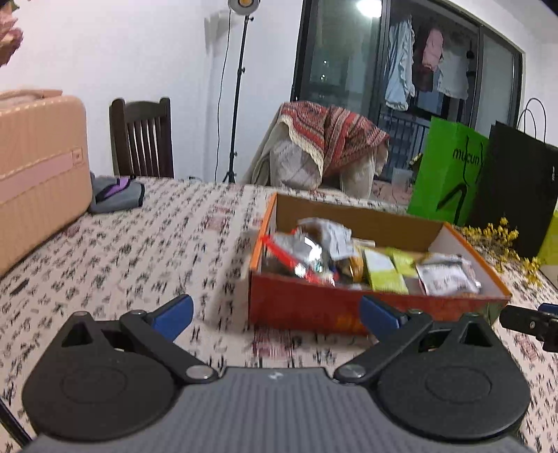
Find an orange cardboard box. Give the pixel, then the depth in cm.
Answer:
(307, 307), 23.9 cm

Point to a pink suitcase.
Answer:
[38, 174]

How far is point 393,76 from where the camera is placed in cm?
205.2

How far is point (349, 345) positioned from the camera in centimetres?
24.7

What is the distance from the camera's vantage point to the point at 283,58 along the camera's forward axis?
1.549 meters

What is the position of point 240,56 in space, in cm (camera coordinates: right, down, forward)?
(-23.8, -112.8, 139.4)

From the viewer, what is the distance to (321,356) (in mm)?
233

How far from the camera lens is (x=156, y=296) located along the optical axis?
27.5 cm

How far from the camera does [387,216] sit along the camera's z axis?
0.426 metres

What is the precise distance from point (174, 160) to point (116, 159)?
58.6 centimetres

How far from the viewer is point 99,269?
0.957 ft

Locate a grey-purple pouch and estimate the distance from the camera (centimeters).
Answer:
(117,193), 48.7 centimeters

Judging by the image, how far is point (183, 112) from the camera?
1.278 metres

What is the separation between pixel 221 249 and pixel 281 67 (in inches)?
66.16

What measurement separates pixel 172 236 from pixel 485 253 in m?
0.680

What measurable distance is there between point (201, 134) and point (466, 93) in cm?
298.5

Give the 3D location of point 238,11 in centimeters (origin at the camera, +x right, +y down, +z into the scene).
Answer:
(-23.1, -130.8, 111.8)

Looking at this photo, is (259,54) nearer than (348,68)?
Yes

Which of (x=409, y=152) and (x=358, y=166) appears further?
(x=409, y=152)

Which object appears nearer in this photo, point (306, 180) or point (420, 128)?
point (306, 180)
